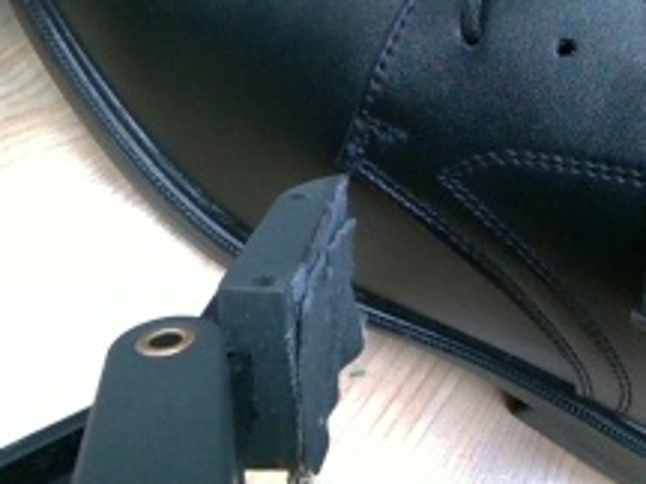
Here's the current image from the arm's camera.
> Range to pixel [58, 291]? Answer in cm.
16.2 centimeters
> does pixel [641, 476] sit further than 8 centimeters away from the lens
yes
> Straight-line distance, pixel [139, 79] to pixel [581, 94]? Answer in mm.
98 millimeters
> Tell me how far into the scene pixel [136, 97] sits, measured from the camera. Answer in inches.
6.2 inches
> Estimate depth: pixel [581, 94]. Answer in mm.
107 millimeters
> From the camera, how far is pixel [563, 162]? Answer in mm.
99 millimeters
